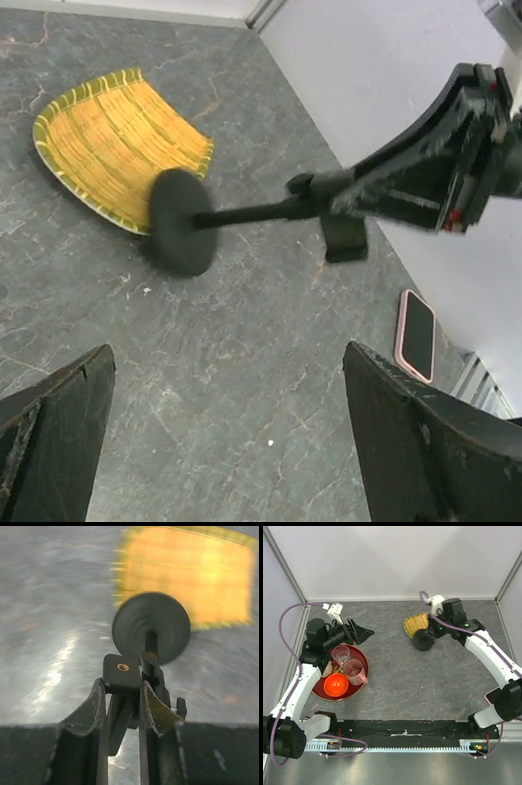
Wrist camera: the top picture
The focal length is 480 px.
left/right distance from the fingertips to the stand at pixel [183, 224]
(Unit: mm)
left: 48 millimetres
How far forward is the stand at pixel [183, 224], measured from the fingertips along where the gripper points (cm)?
approx. 27.9 centimetres
